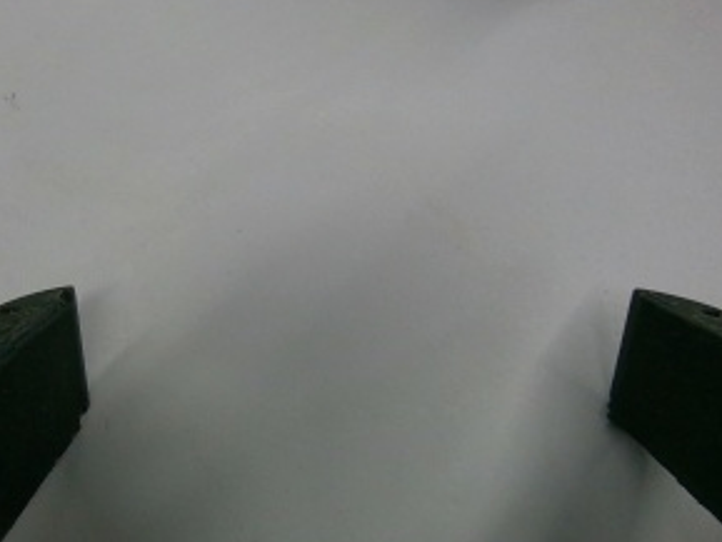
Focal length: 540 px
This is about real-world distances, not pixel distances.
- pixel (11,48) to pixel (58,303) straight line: 9.7 cm
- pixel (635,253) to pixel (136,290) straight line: 10.3 cm
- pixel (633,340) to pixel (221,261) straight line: 7.5 cm
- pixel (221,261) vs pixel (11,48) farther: pixel (11,48)
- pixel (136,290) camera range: 10.5 cm
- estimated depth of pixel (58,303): 7.3 cm
